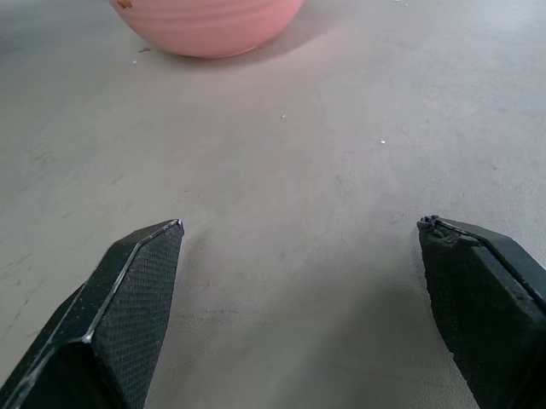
Query: From where this photo was taken, how far away is point [470, 155]? Reply in plain English.
Result: Point [470, 155] sits 0.131 m from the camera.
Query: From where this photo was taken, how far away is the bowl at [205, 22]? Reply in plain English.
Result: The bowl at [205, 22] sits 0.172 m from the camera.
Query: From where this photo was taken, how far away is point [112, 276]? Reply in plain English.
Result: Point [112, 276] sits 0.065 m from the camera.
